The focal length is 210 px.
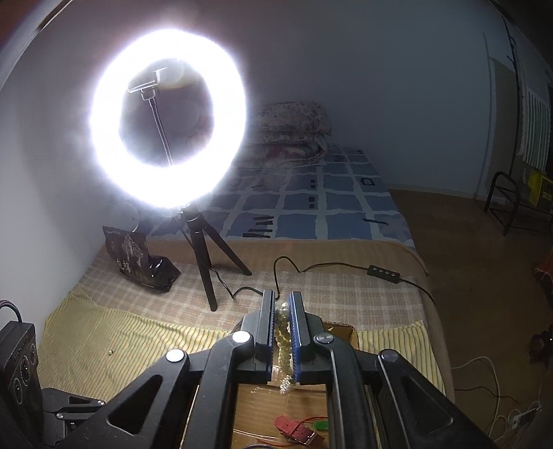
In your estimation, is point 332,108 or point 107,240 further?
point 332,108

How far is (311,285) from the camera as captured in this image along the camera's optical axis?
1.333 feet

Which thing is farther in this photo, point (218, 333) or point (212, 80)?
point (218, 333)

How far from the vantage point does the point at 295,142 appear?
93.3 cm

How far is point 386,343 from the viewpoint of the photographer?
10.88 inches

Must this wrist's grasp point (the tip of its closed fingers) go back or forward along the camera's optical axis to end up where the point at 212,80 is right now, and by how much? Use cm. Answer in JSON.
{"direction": "forward", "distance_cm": 5.5}

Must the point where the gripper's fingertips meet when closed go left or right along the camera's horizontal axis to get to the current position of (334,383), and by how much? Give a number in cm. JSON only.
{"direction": "right", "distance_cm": 1.7}

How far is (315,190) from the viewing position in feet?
2.587

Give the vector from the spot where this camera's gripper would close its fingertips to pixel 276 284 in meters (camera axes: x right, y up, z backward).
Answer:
(-0.005, -0.052, -0.288)

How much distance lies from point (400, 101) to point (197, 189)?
1.497 metres

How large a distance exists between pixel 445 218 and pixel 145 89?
1576 millimetres

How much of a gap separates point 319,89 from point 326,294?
4.329 feet

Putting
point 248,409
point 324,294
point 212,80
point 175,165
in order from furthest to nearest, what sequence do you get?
1. point 324,294
2. point 175,165
3. point 248,409
4. point 212,80

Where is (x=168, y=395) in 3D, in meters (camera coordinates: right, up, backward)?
(-0.034, -0.048, -0.046)

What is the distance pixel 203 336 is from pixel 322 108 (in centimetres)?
109.0

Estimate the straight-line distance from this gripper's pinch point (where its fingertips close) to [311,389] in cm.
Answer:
20.9

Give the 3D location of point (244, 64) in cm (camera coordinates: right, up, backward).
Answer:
(-22.6, 119.2, -106.3)

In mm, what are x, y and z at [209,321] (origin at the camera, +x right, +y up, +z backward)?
(-127, -152, -361)

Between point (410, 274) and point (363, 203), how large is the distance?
34.5 centimetres

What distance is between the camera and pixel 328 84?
3.554ft

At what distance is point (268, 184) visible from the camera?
873 mm

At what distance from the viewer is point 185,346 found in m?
0.314

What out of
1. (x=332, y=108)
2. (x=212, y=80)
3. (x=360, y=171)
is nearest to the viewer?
(x=212, y=80)

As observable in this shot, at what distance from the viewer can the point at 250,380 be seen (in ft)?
0.218

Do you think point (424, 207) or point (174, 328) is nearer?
point (174, 328)

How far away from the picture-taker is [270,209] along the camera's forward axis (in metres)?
0.700

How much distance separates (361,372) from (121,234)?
0.525 metres
